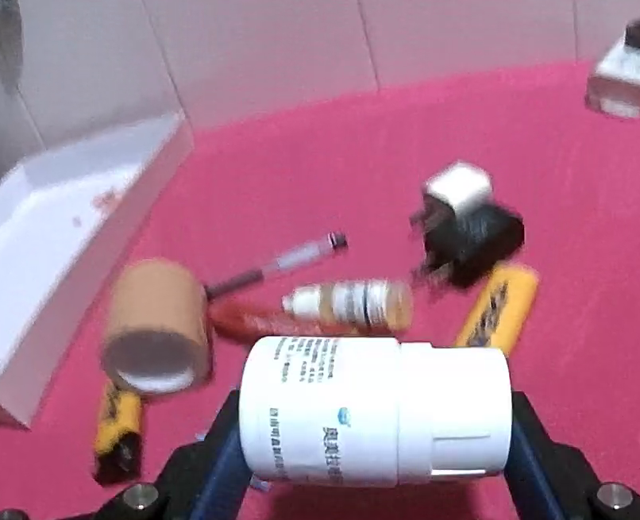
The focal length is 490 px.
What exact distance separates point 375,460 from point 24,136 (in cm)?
59.4

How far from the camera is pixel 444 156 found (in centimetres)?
32.3

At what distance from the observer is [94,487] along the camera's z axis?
20.3 centimetres

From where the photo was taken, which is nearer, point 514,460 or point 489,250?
point 514,460

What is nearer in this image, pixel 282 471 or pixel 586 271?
pixel 282 471

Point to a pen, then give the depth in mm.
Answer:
[279, 264], 278 mm

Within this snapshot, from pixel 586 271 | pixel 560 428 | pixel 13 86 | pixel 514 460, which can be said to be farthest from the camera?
pixel 13 86

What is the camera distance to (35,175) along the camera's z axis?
0.508m

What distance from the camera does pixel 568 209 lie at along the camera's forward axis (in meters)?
0.248

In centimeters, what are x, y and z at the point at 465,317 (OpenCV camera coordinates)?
(6.6, 2.7, 21.6)

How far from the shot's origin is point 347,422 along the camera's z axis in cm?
9.6

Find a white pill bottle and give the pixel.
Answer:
[375, 411]

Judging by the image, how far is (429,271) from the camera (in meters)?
0.242

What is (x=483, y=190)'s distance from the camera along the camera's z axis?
0.247m

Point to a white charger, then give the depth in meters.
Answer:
(633, 74), 0.291 meters

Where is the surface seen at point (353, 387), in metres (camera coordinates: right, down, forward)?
(0.007, 0.027, 0.099)

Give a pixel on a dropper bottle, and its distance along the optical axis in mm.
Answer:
(351,300), 220 mm

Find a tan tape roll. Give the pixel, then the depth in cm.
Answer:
(156,332), 20.5 cm

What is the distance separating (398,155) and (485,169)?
6.8cm

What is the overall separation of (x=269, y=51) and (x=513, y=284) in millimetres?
335

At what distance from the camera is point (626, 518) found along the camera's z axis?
0.060 meters

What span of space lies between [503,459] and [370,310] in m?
0.126
